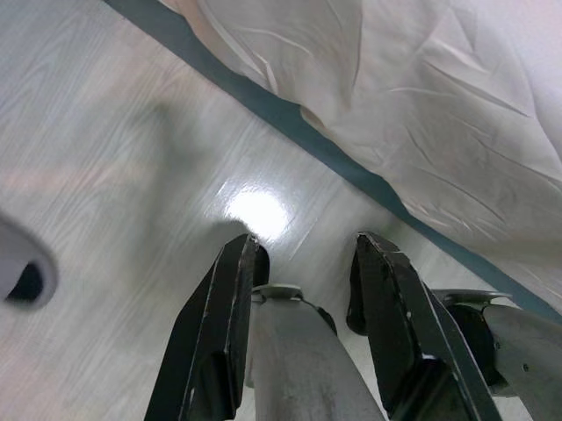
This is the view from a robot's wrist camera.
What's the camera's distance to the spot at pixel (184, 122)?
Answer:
Approximately 60.8 centimetres
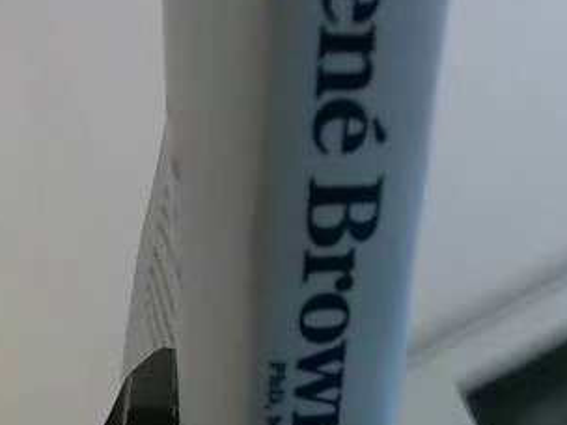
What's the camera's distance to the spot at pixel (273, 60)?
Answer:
Approximately 4.8 centimetres
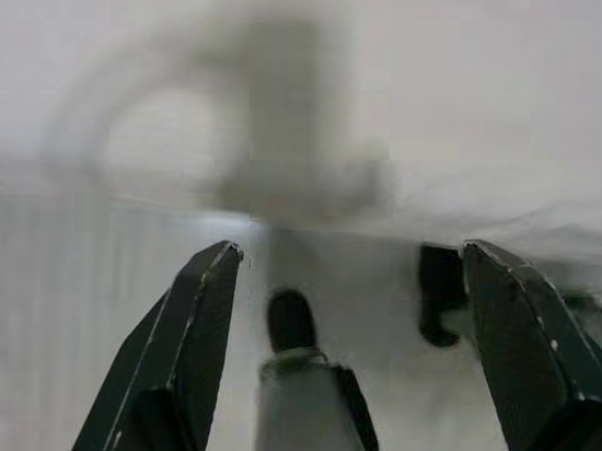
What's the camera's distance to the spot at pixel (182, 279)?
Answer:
Approximately 8.4 centimetres
